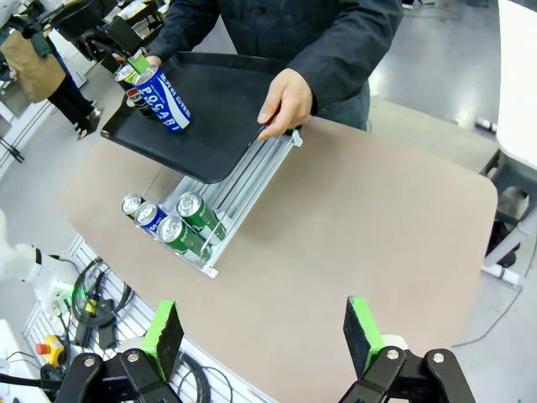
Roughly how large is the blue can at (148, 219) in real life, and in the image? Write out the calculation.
True size ≈ 5.1 cm
Opposite edges: (142, 228), (158, 206)
Size in the image = √((158 − 142)² + (228 − 206)²) = 27 px
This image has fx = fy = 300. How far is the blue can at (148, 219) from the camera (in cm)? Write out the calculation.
Distance from the camera = focal length × true size ÷ size in the image = 300 × 5.1 ÷ 27 = 56.7 cm
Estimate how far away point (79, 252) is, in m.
0.929
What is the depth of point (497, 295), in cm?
118.0
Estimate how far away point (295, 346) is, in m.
0.501
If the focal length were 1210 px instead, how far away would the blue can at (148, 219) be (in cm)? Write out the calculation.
Distance from the camera = focal length × true size ÷ size in the image = 1210 × 5.1 ÷ 27 = 228.6 cm
